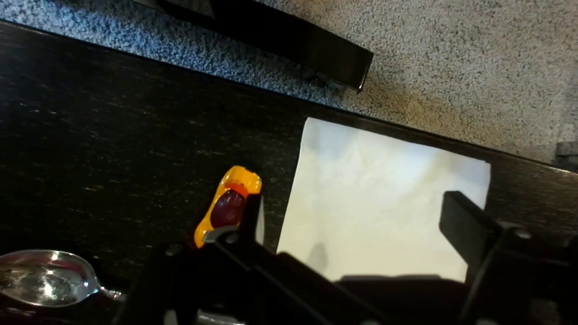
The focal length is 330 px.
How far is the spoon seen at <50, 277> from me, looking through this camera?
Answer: 23.8 cm
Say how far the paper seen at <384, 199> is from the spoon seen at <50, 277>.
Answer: 25.9 cm
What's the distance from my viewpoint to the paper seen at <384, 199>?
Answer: 27.9 cm
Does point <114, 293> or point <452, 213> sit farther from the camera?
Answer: point <114, 293>
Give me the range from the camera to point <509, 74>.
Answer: 71.4 cm
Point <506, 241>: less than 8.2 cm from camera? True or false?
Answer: false
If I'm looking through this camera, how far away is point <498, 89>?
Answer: 71.2 cm
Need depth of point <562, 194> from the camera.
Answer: 29.1 cm
